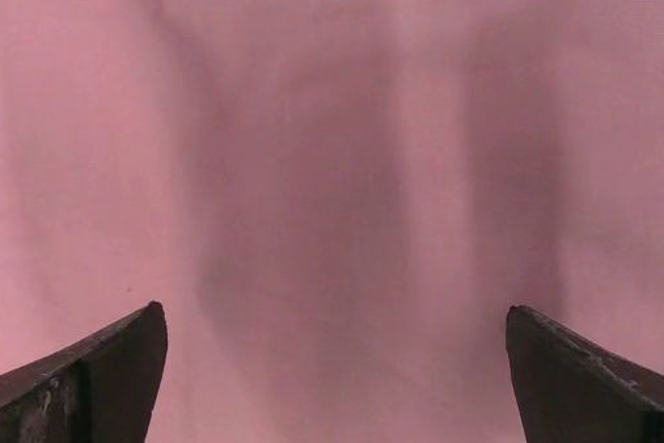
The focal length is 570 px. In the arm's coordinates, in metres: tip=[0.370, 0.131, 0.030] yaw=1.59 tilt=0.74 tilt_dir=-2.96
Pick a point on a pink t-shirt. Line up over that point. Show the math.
Pink t-shirt: at (343, 133)
Going straight down, the gripper lands at: (341, 306)
Offset right in the image ≈ 0.001 m
Offset up in the image ≈ 0.047 m
Image right, in the arm's axes = (cos(yaw), sin(yaw)) = (cos(1.59), sin(1.59)) = (-0.019, 1.000)
Image up, in the arm's axes = (-sin(yaw), cos(yaw)) = (-1.000, -0.019)
Move = offset right × image right + offset up × image up = 0.001 × (-0.019, 1.000) + 0.047 × (-1.000, -0.019) = (-0.047, 0.000) m
Target = tip + move = (0.370, 0.131) + (-0.047, 0.000) = (0.323, 0.131) m
Distance to move = √((-0.047)² + 0.000²) = 0.047 m
Lined up already (within 0.02 m)? 0.047 ≥ 0.02, so no
